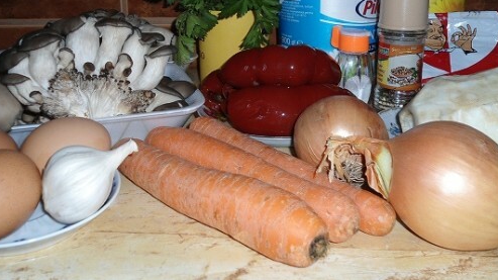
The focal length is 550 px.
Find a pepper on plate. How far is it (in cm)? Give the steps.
Location: (270, 87)
Edges: (204, 104), (339, 70)
Size in the image = sqrt((339 - 204)**2 + (104 - 70)**2) = 139 px
Actual size ~ 11.0 cm
Distance from the camera = focal length * actual size / size in the image = 550 * 11.0 / 139 = 43.5 cm
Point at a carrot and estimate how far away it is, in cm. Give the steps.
Location: (263, 172)
Edges: (156, 127), (358, 220)
Size in the image = sqrt((358 - 156)**2 + (220 - 127)**2) = 222 px
Actual size ~ 14.2 cm
Distance from the camera = focal length * actual size / size in the image = 550 * 14.2 / 222 = 35.2 cm
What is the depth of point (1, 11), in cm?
59.9
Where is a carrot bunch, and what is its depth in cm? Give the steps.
Location: (253, 192)
Edges: (131, 154), (386, 232)
Size in the image = sqrt((386 - 131)**2 + (232 - 154)**2) = 267 px
Actual size ~ 15.6 cm
Distance from the camera = focal length * actual size / size in the image = 550 * 15.6 / 267 = 32.1 cm
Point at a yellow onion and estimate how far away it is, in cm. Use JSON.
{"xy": [444, 184], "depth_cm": 28.0}
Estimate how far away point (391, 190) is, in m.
0.304
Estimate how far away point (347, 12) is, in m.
0.452
